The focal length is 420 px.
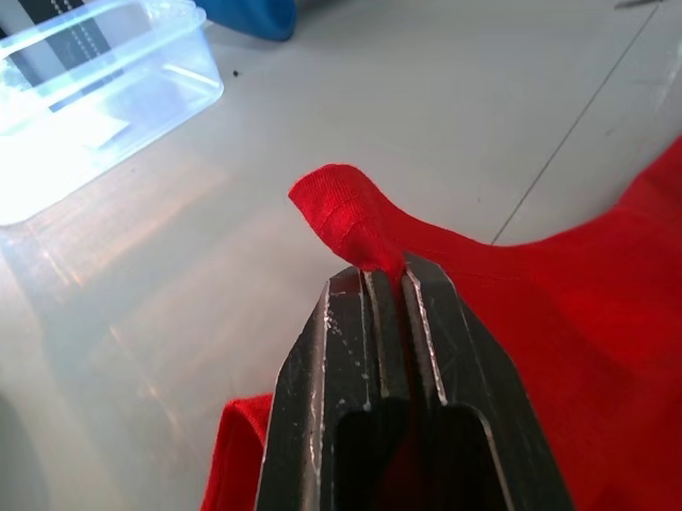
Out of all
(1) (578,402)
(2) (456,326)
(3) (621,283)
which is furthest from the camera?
(3) (621,283)

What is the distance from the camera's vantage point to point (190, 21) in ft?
0.90

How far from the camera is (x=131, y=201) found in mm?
243

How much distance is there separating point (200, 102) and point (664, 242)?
290 millimetres

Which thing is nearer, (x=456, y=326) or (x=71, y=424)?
(x=456, y=326)

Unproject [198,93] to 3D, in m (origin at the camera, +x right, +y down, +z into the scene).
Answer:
(-0.104, -0.117, 0.303)

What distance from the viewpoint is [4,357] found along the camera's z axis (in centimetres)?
17.6

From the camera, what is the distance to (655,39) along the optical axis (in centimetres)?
24.4

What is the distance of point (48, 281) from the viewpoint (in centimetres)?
20.6

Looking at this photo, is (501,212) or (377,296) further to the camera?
(501,212)

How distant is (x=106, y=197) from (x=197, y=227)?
8.4 centimetres

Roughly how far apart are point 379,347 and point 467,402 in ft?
0.05

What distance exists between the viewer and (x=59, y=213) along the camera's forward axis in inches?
9.94

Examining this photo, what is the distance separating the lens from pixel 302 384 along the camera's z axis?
0.196ft

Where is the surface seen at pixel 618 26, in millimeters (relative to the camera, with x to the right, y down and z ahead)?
(175, -144, 262)

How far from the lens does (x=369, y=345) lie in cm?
6.2

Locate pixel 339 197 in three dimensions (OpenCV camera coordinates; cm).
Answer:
(-0.1, -1.3, 9.6)

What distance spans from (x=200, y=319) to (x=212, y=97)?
0.21 meters

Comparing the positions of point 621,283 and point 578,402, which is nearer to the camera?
point 578,402

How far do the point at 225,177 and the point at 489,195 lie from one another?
0.14 m

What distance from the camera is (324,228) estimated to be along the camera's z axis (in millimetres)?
98

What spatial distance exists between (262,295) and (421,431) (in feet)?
0.38

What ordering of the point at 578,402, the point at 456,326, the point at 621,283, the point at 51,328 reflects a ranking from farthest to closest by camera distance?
1. the point at 51,328
2. the point at 621,283
3. the point at 578,402
4. the point at 456,326
